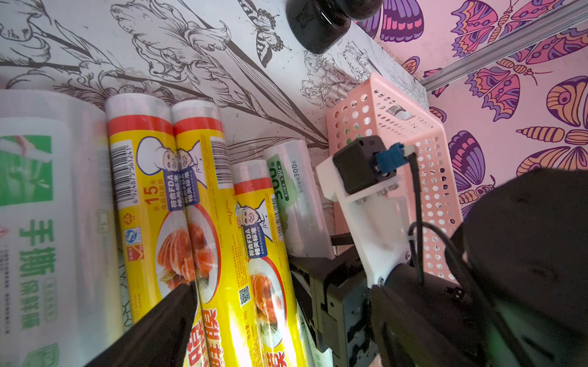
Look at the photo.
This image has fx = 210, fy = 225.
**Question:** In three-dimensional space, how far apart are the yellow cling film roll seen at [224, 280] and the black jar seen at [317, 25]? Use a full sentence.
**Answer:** Going straight from the yellow cling film roll seen at [224, 280] to the black jar seen at [317, 25] covers 12.4 inches.

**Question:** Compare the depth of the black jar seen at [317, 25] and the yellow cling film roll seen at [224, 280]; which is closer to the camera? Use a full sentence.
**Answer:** Comparing how far the black jar seen at [317, 25] and the yellow cling film roll seen at [224, 280] are from the camera, the nearer is the yellow cling film roll.

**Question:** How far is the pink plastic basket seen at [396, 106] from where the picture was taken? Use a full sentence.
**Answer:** The pink plastic basket seen at [396, 106] appears at a camera distance of 12.2 inches.

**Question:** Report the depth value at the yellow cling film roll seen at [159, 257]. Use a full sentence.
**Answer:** The distance between the lens and the yellow cling film roll seen at [159, 257] is 5.1 inches.

